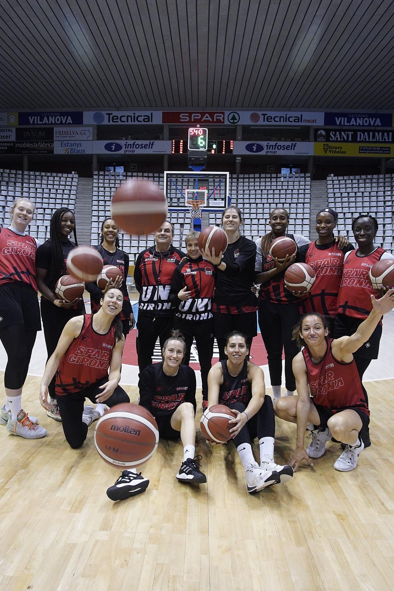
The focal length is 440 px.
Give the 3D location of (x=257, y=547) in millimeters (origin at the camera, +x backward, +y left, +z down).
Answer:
(-2019, -278, 1168)

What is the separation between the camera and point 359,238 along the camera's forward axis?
303 centimetres

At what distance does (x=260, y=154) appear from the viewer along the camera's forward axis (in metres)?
16.9

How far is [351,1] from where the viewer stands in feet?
33.2

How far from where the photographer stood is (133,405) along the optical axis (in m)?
2.39

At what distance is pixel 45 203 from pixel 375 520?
640 inches

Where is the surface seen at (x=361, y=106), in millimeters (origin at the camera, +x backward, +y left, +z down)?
(-16230, -5904, -6760)

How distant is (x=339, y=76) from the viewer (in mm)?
13694

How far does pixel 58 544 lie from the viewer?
1986 millimetres

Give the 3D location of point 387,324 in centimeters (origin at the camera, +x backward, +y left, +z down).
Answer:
(-884, -377, 58)

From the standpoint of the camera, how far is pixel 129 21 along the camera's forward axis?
11.0 meters

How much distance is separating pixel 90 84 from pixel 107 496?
14840 mm

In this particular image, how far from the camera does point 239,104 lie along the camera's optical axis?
1625 centimetres

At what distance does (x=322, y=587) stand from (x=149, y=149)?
16712 mm

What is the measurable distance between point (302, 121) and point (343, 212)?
12.3 feet

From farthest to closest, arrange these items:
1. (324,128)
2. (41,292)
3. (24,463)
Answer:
1. (324,128)
2. (41,292)
3. (24,463)

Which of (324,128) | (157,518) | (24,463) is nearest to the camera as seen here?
(157,518)

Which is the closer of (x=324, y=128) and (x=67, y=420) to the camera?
(x=67, y=420)

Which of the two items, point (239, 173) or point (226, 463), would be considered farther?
point (239, 173)

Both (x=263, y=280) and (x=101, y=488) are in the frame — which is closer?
(x=101, y=488)

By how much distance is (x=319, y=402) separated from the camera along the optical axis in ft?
9.71

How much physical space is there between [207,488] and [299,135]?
1676 cm

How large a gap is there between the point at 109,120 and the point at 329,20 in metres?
8.75
